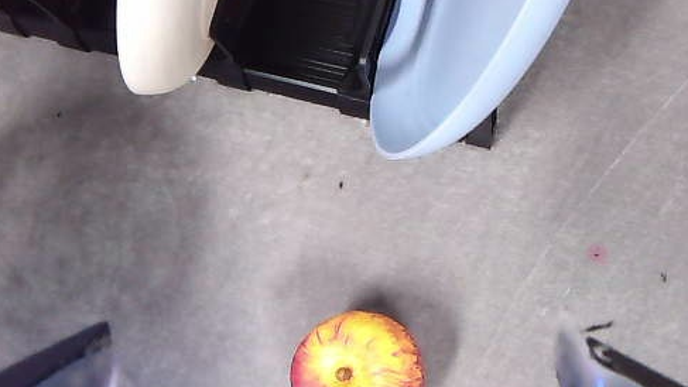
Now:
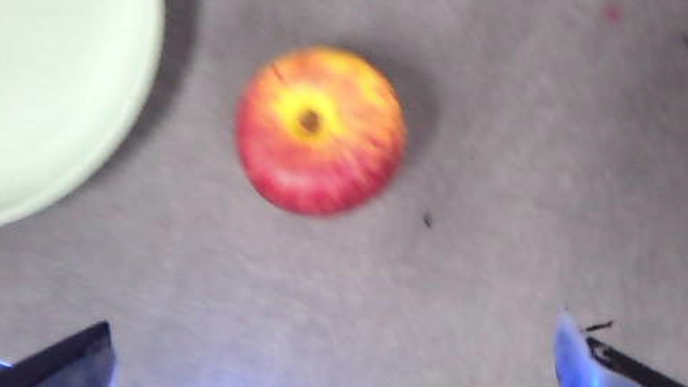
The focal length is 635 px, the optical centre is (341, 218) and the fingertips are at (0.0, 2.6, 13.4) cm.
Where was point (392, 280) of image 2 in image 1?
out of view
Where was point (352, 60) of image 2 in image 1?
[376, 320]
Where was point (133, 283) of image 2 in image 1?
out of view
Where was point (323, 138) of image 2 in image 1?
out of view
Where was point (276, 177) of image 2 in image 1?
out of view
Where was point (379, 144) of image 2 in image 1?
out of view
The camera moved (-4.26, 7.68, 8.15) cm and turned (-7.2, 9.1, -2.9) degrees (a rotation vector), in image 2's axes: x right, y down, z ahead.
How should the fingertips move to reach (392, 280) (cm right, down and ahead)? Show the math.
In image 1: out of view, so can't triangulate
Estimated depth ≈ 30.7 cm
Right of the camera = (x − centre x) × depth / focal length = (392 − 341) × 30.7 / 635 = 2.5 cm
Down from the camera = (y − centre y) × depth / focal length = (280 − 218) × 30.7 / 635 = 3.0 cm
From the fingertips = (right, down, depth) − fingertips = (2.5, 3.0, 30.7) − (0.0, 2.6, 13.4) = (2.5, 0.4, 17.3) cm
Would closing now pinch that exact spot? no
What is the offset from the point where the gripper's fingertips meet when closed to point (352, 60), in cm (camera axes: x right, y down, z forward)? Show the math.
In image 1: (376, 320)
Lens distortion: small
With the camera's turn undone = (376, 320) rotated by (7.2, -9.1, 2.9) degrees = (272, 239)
Disparity in y = 239 − 60 = 179 px
Pixels from centre = 239 − 218 = 21 px
Depth = (focal length × move down − pixels from centre × move ahead) / disparity = (635 × 7.68 − 21 × 8.15) / 179 = (4876.8 − 171.15) / 179 = 4705.65 / 179 = 26.3 cm
Right of the camera = (x − centre x) × depth / focal length = (352 − 341) × 26.3 / 635 = 0.5 cm
Down from the camera = (y − centre y) × depth / focal length = (60 − 218) × 26.3 / 635 = -6.5 cm
From the fingertips = (right, down, depth) − fingertips = (0.5, -6.5, 26.3) − (0.0, 2.6, 13.4) = (0.5, -9.1, 12.9) cm
Would closing now pinch that exact spot? no
